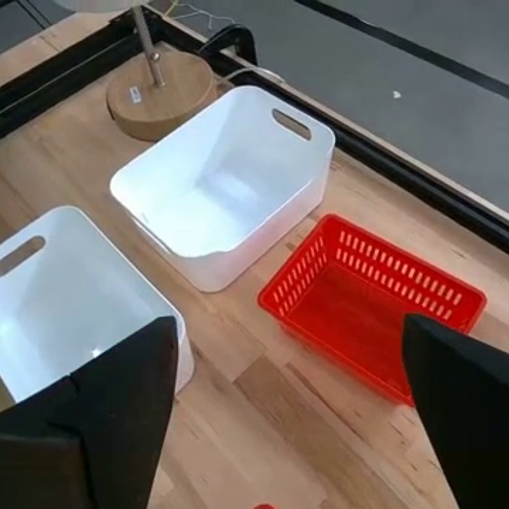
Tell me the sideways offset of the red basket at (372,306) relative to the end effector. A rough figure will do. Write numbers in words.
Right ten centimetres
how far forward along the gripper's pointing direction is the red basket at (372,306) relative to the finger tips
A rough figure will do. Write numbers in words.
Twenty-nine centimetres
